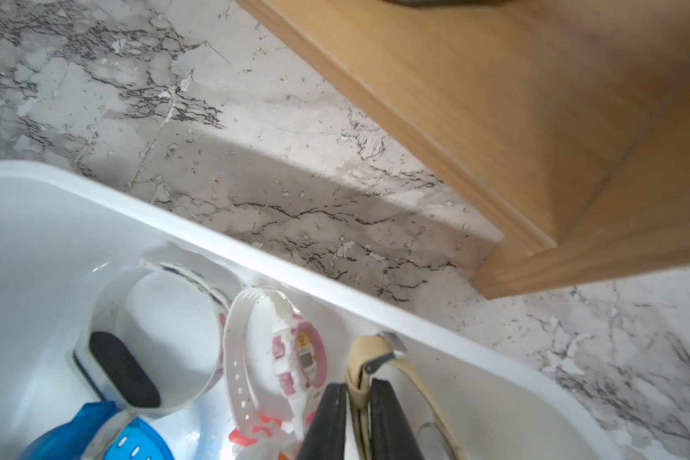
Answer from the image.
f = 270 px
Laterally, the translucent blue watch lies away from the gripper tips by 89 millimeters left.
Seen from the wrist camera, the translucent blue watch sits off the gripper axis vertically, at 17 millimeters down.
